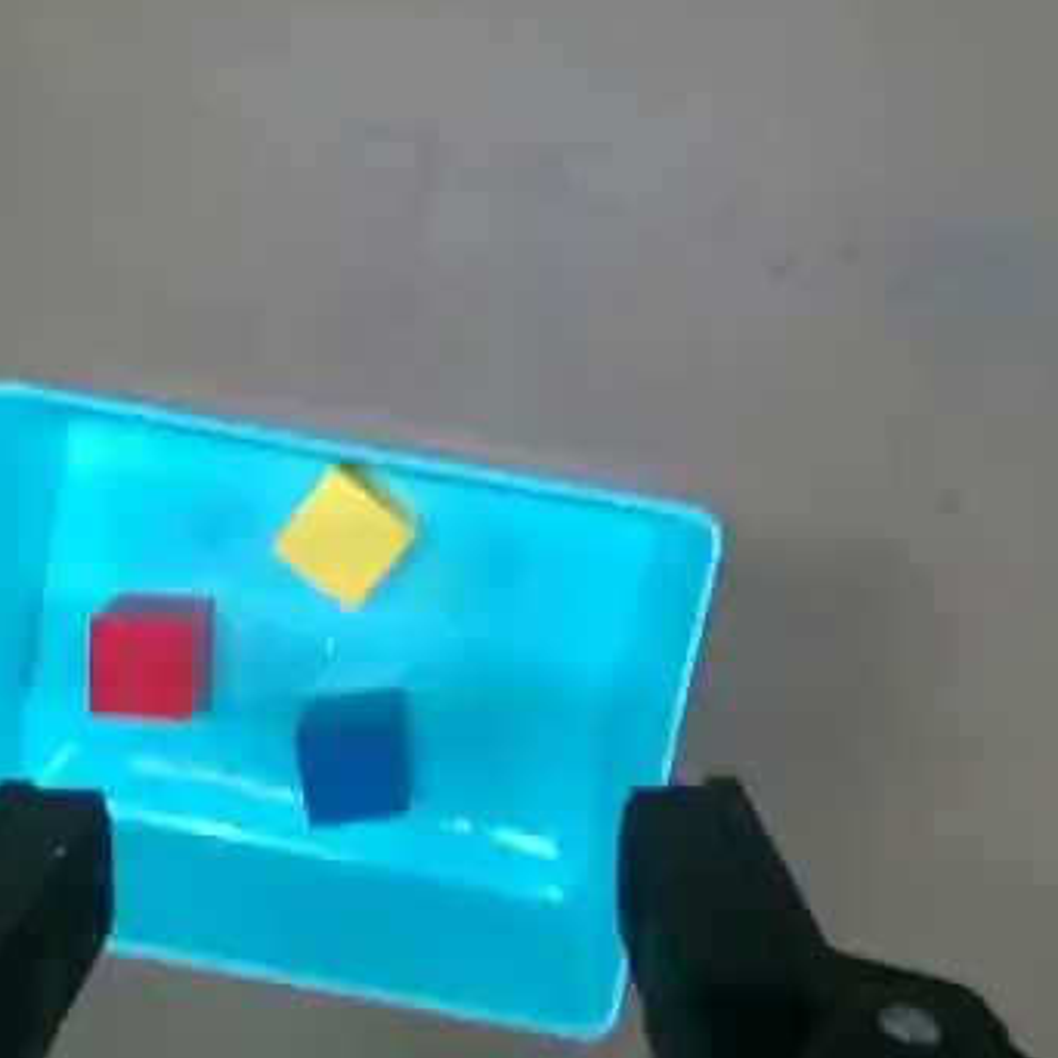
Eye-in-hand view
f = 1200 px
Turn the photo upside down with a half-turn. Is the red block near (153, 638) then to the right or left of the yellow block near (348, 536)?
Answer: Right
In the picture, is moving to the blue block near (354, 737) from the centre a move towards or away from the left edge?
Answer: Towards
If a crop box centered on the red block near (153, 638) were slid until it was centered on the blue block near (354, 737), would it slide right or left?
Answer: Right
Would the yellow block near (348, 536) be in the half of this photo touching the neighbouring image if the neighbour went on the right?
Answer: No
